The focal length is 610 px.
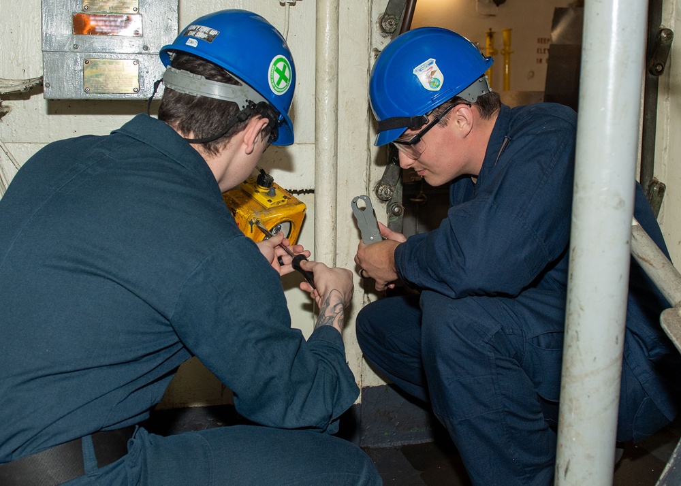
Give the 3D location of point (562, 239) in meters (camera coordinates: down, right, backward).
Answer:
(-0.01, 0.59, -1.63)

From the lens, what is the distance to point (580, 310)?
83 cm

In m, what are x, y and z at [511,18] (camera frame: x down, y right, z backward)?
(-1.62, 1.23, -4.43)

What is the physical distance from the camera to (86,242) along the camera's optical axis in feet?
3.67

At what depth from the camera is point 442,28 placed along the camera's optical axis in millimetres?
1831

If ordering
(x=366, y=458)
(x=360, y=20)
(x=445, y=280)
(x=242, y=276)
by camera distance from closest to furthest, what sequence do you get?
(x=242, y=276) → (x=366, y=458) → (x=445, y=280) → (x=360, y=20)

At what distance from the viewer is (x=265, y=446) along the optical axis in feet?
4.24

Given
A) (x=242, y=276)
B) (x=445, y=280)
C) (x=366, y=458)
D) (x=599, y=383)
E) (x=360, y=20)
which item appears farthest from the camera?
(x=360, y=20)

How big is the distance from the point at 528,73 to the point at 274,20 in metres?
3.04

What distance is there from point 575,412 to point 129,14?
1.68 m

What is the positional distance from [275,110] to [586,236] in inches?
36.8

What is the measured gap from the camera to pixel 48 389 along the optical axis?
43.2 inches

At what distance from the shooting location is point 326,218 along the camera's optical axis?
2.08m

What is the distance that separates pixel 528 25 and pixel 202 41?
3655mm

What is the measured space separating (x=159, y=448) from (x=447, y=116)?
1172 millimetres

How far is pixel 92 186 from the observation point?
3.86 ft

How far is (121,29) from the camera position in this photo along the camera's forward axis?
1868 millimetres

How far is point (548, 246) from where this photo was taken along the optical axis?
1615mm

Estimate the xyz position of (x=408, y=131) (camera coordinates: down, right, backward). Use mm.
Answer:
(-330, 201, -1822)

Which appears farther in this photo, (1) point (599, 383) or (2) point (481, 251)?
(2) point (481, 251)

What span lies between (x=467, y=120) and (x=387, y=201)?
48 centimetres

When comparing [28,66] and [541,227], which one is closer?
[541,227]

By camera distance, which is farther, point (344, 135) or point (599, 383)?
point (344, 135)
